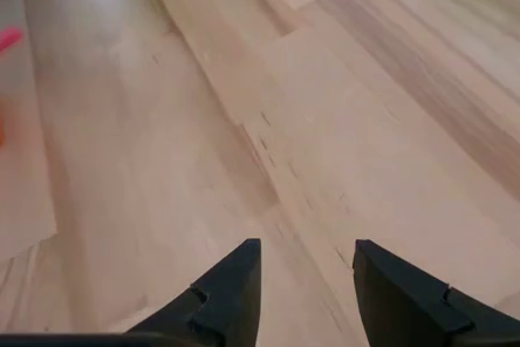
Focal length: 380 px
The pink eraser at (9, 35) is on the left or the right of the end effector?

left

With 46 centimetres more along my pointing direction, would I still be short of the pink eraser at (9, 35)? Write 1 for yes and 0 for no.

0

Vertical offset of the pink eraser at (9, 35) w.r.t. gripper axis, end-effector frame. (Unit: cm)

6.6 up

